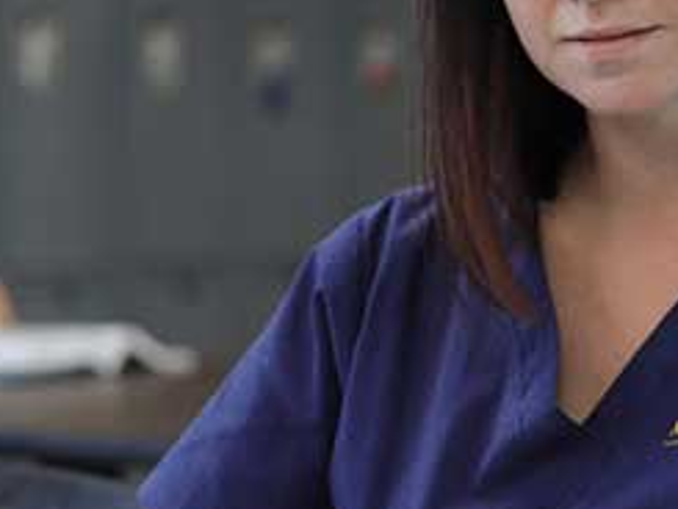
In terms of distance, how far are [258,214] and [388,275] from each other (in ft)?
16.0

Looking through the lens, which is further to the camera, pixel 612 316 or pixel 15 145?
pixel 15 145

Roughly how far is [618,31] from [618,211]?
19 cm

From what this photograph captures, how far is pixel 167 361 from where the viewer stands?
434 cm

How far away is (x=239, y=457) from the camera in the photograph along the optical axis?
1.91m

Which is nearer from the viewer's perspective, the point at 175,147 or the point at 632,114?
the point at 632,114

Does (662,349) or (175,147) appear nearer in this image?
(662,349)

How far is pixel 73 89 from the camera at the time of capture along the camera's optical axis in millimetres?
6259

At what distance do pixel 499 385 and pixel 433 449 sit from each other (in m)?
0.06

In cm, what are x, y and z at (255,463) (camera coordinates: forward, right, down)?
(190, -5, 14)

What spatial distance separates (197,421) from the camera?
76.8 inches

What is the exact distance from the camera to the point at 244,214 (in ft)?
22.1

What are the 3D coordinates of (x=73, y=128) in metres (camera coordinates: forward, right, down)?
(6.28, -0.58, -0.27)

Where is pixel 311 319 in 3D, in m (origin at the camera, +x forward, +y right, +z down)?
(1.91, -0.02, 0.04)

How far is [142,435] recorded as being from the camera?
3410mm

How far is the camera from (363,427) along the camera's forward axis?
186cm

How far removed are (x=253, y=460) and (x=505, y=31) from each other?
0.33 m

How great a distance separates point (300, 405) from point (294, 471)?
44mm

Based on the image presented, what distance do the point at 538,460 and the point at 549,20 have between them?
27 centimetres

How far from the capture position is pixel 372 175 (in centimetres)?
709

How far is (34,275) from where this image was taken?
6.20m
